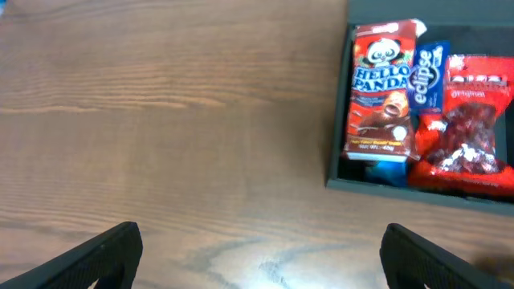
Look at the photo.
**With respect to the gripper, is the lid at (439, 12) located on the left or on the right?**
right

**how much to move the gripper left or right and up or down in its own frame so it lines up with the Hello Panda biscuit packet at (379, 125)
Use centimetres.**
right: 11.7 cm / down: 2.2 cm

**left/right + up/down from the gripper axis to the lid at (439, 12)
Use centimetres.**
right: 19.2 cm / up: 7.8 cm

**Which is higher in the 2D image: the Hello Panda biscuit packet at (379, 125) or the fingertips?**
the Hello Panda biscuit packet at (379, 125)

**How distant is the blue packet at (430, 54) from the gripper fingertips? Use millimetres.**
308 mm

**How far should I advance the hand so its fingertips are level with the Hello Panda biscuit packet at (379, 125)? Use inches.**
6.5 in

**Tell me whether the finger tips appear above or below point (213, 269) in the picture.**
above

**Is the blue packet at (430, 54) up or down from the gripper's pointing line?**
up

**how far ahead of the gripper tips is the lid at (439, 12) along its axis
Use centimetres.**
23.9 cm

